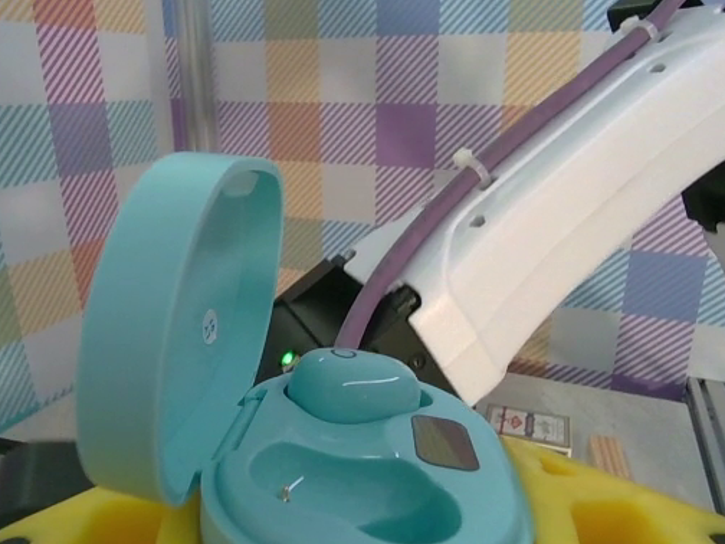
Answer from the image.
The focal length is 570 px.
the charging case at (370, 508)/the point at (708, 164) farther from lens: The point at (708, 164)
far object the point at (200, 75) vs the point at (554, 425): The point at (200, 75)
the point at (488, 130) z-depth: 75 centimetres
the charging case at (370, 508) / the point at (708, 164) distance: 21 centimetres
the point at (167, 121) distance from the point at (391, 94): 34 centimetres
